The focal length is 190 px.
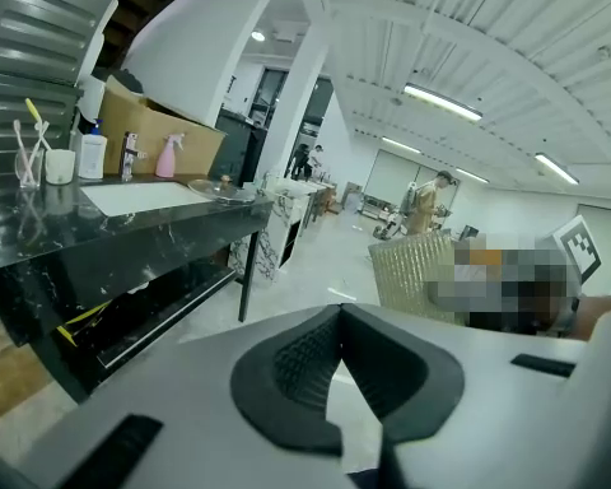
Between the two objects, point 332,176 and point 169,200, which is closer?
point 169,200

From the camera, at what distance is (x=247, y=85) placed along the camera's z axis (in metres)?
5.093

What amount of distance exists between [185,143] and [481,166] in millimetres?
6141

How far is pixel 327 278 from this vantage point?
7.055ft

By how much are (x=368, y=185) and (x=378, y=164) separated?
62.2 cm

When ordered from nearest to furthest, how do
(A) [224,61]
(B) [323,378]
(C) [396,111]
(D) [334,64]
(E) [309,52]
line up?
(B) [323,378]
(A) [224,61]
(E) [309,52]
(D) [334,64]
(C) [396,111]

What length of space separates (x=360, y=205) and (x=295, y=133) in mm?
3484

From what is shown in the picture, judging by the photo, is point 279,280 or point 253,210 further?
point 279,280

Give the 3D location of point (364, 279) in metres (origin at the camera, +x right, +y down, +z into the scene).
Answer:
(0.721, 0.448, 2.321)

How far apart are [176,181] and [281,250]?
3.130 feet

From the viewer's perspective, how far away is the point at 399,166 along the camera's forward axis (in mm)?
4405

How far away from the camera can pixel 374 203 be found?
4838 mm

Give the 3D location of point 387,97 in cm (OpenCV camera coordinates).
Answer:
(148.1, -273.8, 273.0)

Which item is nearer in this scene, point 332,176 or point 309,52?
point 309,52

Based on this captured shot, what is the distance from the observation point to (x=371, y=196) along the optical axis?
484.3cm

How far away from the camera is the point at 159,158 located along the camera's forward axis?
2.394ft

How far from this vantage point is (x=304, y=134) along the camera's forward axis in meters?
5.013

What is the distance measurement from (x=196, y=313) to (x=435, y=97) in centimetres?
339.6

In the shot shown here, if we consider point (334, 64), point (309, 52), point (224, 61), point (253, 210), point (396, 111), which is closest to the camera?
point (253, 210)

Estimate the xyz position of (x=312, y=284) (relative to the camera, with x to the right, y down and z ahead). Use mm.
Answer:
(66, 406, 1955)

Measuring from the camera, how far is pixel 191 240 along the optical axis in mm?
543

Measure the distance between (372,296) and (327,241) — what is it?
1.378 m

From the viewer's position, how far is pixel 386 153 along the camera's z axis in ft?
14.466
